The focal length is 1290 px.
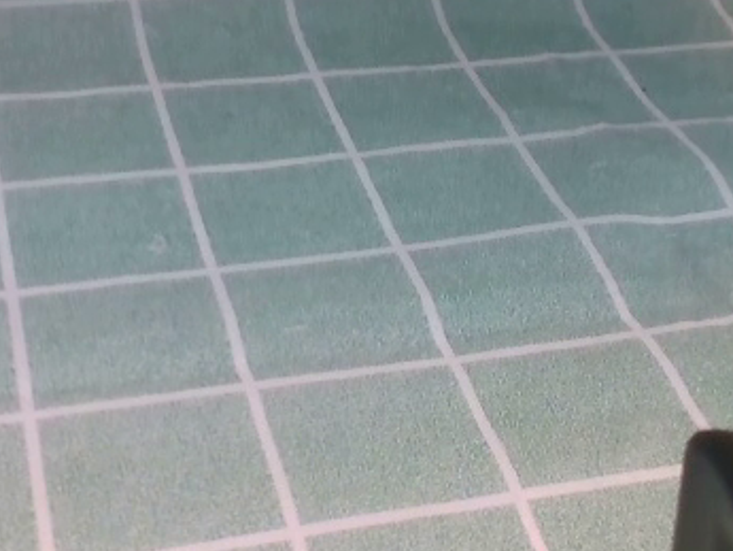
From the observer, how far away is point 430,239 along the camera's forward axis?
0.682 ft

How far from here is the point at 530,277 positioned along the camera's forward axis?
0.204 metres

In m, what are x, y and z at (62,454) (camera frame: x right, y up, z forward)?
(-0.039, -0.023, 0.167)

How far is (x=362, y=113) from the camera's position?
23.1 cm

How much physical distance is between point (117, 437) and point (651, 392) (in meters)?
0.076

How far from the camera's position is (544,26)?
260 millimetres

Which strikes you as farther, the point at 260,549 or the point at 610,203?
the point at 610,203

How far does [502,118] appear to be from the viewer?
0.235 meters

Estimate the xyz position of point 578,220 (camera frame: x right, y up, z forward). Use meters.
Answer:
(0.035, 0.009, 0.216)

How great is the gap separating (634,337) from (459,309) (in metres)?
0.026

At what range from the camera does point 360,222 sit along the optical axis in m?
0.209

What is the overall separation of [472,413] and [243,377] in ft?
0.106

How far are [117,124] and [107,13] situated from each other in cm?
3.6

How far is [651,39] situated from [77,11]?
4.45 inches

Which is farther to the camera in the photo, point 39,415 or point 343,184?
point 343,184

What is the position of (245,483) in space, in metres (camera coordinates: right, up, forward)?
(-0.016, -0.027, 0.167)

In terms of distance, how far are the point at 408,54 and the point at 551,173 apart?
0.041m

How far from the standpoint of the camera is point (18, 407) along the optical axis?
0.172 m

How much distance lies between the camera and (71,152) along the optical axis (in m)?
0.214

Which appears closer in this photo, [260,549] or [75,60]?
[260,549]

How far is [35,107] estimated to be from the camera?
8.75 inches
